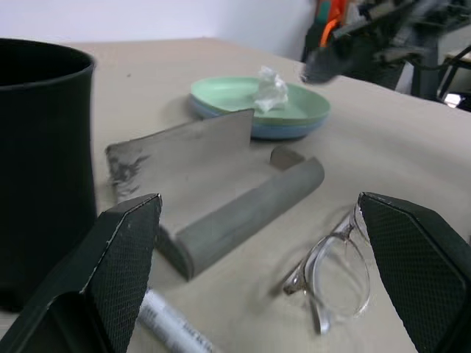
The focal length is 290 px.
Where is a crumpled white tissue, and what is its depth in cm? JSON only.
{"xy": [271, 86], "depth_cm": 36.9}
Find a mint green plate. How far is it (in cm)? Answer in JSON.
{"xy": [243, 100], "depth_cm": 43.2}
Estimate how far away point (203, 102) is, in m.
0.345
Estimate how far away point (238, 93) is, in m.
0.456
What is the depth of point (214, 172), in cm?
27.0
